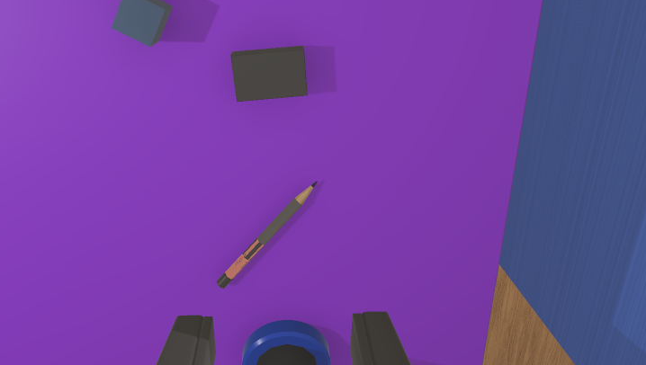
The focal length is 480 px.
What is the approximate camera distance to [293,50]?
36.0 centimetres

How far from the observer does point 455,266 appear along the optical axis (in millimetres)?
478

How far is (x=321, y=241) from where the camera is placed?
45.2 centimetres

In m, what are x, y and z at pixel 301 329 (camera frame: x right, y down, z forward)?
(-0.021, 0.145, 0.478)

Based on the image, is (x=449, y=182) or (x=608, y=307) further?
(x=608, y=307)

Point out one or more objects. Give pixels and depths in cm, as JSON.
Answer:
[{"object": "block", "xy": [269, 73], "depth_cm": 36.5}, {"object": "pencil", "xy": [264, 237], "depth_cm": 43.3}]

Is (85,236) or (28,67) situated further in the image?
(85,236)

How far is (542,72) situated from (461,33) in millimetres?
640

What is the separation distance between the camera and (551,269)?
0.944 m

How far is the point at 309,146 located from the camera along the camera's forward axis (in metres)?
0.412

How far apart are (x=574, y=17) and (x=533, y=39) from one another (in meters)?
0.535

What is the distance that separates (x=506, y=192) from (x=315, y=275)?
193 mm

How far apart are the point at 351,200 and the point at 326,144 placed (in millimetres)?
59

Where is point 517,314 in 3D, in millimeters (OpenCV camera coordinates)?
(514, 348, 1305)

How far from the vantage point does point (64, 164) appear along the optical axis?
39.8cm

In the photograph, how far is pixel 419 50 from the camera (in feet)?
1.272

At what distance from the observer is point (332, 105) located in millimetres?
399
